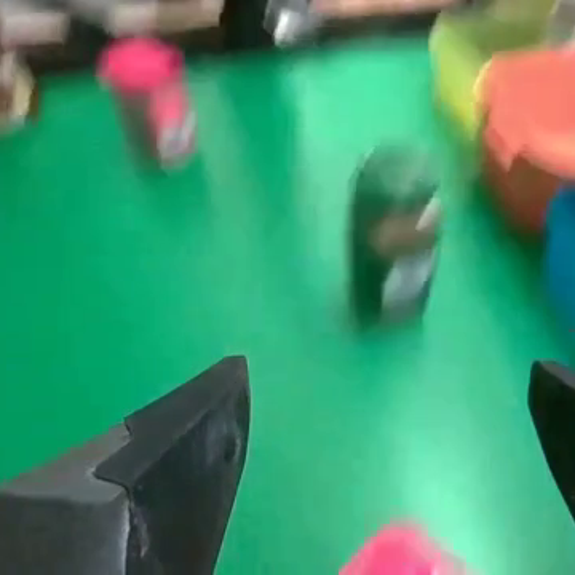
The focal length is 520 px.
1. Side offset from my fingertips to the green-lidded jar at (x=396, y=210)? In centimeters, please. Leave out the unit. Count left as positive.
-1.6
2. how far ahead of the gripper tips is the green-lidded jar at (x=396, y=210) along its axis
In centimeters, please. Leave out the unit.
17.4
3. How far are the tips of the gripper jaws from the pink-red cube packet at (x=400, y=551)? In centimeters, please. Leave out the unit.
10.3
